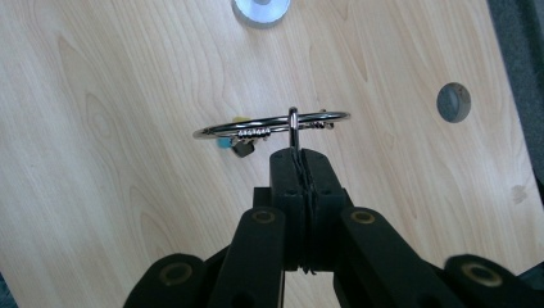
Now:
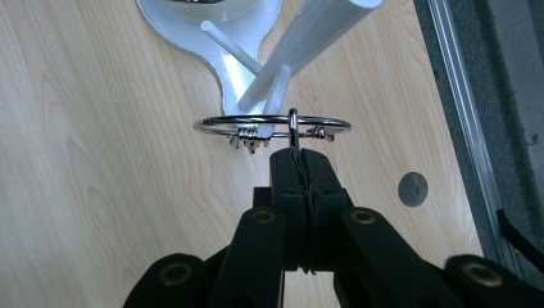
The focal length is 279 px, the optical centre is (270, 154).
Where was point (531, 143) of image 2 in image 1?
out of view
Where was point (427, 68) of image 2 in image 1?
out of view
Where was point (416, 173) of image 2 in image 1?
[457, 84]
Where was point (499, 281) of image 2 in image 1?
on the gripper
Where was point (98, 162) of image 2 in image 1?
[93, 63]
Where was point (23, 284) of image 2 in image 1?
[21, 200]
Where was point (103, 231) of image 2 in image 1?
[104, 143]
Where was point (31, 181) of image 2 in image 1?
[19, 84]
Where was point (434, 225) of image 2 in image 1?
[478, 144]
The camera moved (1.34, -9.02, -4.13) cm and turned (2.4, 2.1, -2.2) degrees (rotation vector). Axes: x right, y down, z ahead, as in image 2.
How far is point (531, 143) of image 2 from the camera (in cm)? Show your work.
In image 1: out of view, so can't triangulate
Depth by eye ≈ 120.4 cm
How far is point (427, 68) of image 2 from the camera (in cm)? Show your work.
In image 1: out of view, so can't triangulate
Depth by eye ≈ 39.6 cm
